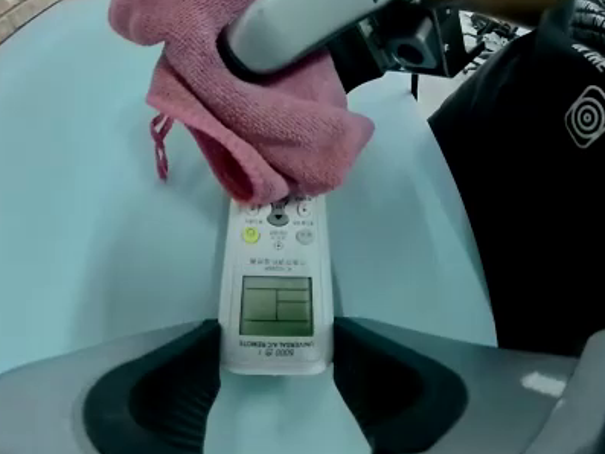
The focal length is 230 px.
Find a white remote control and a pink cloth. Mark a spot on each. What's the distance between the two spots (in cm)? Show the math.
White remote control: at (278, 297), depth ≈ 9.1 cm
Pink cloth: at (281, 137), depth ≈ 8.4 cm
Gap across the image ≈ 6.4 cm
Depth gap = 9.1 - 8.4 = 0.7 cm
Distance = √(gap across the image² + depth gap²) = √(6.4² + 0.7²) = 6.4 cm
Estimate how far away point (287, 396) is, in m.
0.091
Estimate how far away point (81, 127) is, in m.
0.149
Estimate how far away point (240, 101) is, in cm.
7.6
